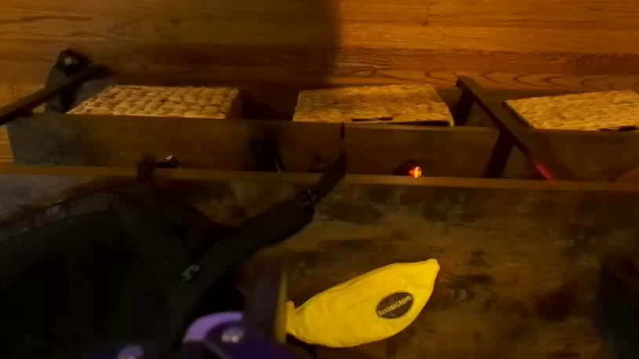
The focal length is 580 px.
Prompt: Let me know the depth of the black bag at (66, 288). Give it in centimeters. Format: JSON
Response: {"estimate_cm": 67}

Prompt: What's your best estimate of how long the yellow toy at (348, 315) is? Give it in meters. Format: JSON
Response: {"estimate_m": 0.20}

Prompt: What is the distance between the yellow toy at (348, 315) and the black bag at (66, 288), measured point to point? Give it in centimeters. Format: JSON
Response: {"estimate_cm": 34}

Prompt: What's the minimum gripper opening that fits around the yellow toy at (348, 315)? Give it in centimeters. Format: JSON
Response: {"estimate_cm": 9}

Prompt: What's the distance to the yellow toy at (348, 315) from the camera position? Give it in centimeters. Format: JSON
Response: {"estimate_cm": 73}

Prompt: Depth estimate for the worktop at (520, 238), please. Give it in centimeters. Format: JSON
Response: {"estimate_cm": 73}

